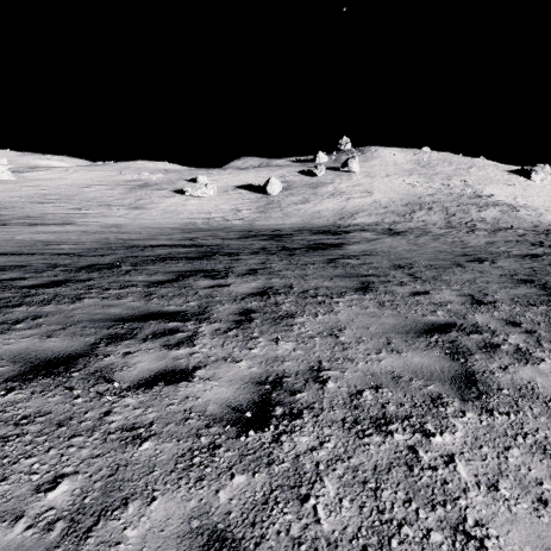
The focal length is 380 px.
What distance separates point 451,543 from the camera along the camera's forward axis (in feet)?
6.78

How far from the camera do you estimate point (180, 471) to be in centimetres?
243

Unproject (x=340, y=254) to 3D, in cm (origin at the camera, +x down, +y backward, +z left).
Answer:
(-81, -1421, -242)

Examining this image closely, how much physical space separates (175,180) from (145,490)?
174 ft

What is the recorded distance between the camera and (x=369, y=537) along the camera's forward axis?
6.77ft

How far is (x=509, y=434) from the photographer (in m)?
3.07

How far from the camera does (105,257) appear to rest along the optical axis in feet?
36.8

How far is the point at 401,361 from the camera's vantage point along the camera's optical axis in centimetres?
434

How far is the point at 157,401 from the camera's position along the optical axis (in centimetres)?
322

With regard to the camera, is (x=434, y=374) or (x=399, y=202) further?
(x=399, y=202)

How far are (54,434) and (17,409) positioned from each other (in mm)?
521

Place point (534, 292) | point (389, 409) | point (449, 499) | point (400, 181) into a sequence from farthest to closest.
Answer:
point (400, 181) → point (534, 292) → point (389, 409) → point (449, 499)

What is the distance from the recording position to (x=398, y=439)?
2902 mm

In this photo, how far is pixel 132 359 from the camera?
156 inches

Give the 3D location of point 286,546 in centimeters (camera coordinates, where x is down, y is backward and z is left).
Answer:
(138, -197, -5)

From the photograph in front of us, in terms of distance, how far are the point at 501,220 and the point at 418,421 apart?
37.4m

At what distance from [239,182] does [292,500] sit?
171 ft

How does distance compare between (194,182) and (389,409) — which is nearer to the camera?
(389,409)

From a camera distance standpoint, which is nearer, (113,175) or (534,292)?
(534,292)

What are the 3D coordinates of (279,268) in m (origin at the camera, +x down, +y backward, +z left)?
(-0.21, -10.35, -0.09)

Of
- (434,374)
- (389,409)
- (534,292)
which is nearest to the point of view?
(389,409)

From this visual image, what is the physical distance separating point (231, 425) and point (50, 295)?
193 inches

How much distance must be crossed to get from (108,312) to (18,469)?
3.34 m
